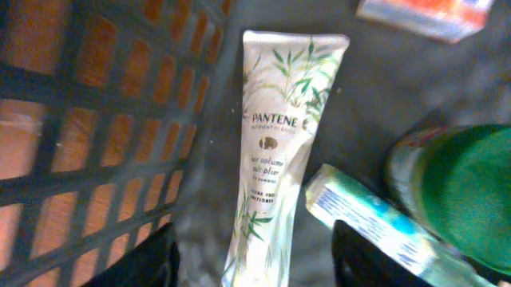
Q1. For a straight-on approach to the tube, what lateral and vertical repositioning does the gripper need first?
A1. 25mm right; 45mm up

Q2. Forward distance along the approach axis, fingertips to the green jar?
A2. 25mm

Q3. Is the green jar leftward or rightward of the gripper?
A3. right

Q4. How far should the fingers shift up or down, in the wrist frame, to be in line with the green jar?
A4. 14mm up

